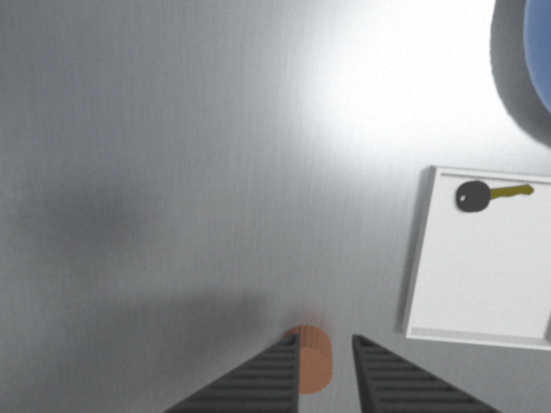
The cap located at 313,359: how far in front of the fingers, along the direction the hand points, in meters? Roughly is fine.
~0.08 m
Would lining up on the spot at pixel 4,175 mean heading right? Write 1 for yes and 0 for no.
0
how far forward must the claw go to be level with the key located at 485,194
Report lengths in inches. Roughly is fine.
~4 in
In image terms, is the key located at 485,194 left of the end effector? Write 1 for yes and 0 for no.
0
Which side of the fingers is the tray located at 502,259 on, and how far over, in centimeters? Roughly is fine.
12 cm to the right
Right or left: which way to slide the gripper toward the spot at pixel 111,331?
Left
